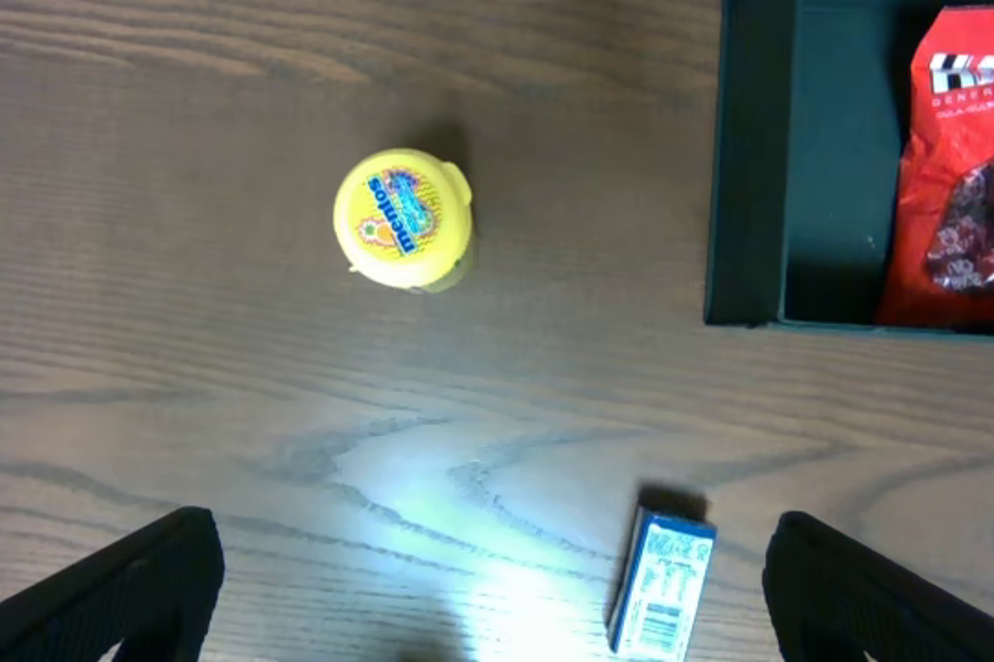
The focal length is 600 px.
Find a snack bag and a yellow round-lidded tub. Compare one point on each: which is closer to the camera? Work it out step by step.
Snack bag: at (982, 267), depth: about 28.5 cm
Yellow round-lidded tub: at (404, 195), depth: about 23.9 cm
Compare the depths: 23.9 < 28.5
Closer: yellow round-lidded tub
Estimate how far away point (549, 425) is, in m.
0.331
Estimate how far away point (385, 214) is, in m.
0.239
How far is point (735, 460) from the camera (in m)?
0.329
